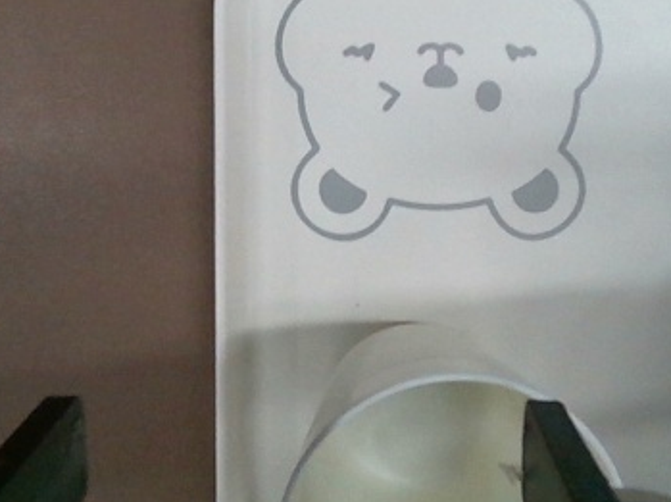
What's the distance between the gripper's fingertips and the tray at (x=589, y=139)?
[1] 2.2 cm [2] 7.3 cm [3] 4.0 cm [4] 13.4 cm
[4]
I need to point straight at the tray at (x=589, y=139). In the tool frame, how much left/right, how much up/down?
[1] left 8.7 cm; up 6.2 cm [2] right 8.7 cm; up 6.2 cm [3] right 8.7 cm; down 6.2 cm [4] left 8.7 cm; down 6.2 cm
[2]
